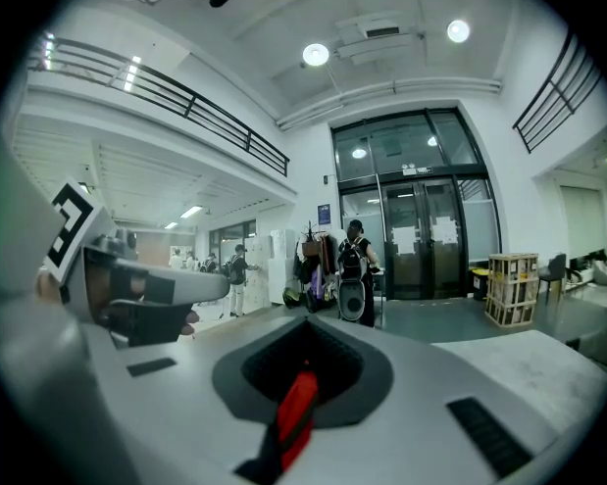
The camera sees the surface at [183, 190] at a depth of 2.65 m.
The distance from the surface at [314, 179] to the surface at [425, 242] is 2.76 m.
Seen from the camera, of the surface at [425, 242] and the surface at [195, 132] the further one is the surface at [425, 242].
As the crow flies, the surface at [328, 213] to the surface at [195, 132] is 2.71 m.
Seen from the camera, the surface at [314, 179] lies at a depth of 3.34 m.
